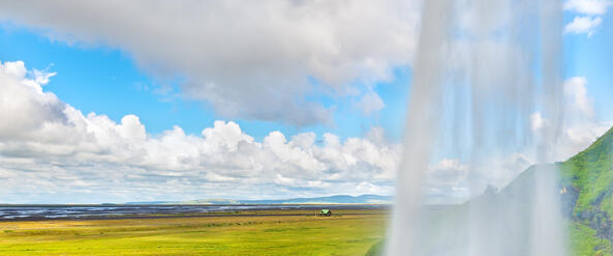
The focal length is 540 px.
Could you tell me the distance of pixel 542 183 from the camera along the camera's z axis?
33.3 meters

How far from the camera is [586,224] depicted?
49.2 metres

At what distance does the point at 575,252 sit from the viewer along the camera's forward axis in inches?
1688

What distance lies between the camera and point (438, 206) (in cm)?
3688

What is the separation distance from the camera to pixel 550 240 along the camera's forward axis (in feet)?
110
